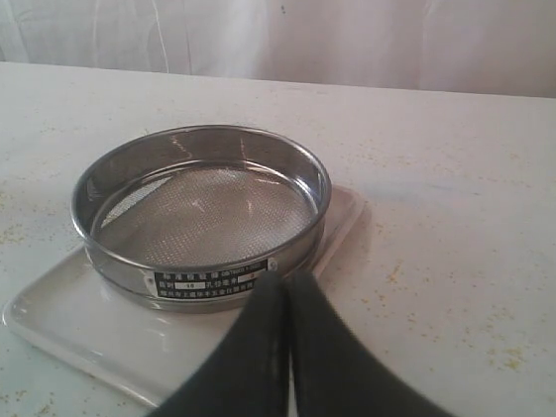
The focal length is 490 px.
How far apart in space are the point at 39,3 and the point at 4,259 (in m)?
0.68

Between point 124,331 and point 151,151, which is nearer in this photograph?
point 124,331

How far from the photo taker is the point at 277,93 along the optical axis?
2.316ft

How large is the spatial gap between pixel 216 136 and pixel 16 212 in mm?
207

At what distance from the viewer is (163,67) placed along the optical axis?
889 millimetres

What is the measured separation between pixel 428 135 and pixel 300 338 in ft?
1.72

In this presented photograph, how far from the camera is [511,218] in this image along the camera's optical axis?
1.420 feet

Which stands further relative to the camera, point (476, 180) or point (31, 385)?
point (476, 180)

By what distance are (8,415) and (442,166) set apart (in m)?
0.43

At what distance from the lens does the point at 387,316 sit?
34.8 cm

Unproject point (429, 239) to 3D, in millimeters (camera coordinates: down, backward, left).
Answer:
(26, -415, -128)

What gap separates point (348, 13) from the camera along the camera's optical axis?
721mm

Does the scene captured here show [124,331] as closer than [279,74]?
Yes

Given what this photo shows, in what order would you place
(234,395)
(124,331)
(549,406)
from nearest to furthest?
1. (234,395)
2. (549,406)
3. (124,331)

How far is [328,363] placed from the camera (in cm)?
7.8

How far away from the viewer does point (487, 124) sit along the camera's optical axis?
58.7 centimetres

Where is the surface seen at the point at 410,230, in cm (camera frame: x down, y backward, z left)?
(1.9, -42.6, -11.5)

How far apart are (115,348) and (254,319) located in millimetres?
275

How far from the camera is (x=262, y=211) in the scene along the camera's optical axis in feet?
1.49

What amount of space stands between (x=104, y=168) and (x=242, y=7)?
45.9 cm

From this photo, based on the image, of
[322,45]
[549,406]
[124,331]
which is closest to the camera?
[549,406]

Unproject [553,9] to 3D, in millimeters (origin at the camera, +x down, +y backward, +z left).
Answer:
(-260, -631, -360)

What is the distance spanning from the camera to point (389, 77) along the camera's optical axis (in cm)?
75.7
